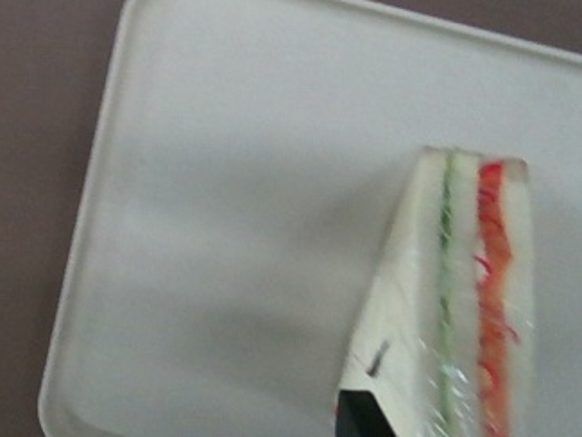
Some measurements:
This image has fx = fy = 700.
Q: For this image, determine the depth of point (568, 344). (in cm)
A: Around 36.1 centimeters
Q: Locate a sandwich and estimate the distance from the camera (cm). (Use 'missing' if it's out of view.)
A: (453, 310), 26.7 centimeters
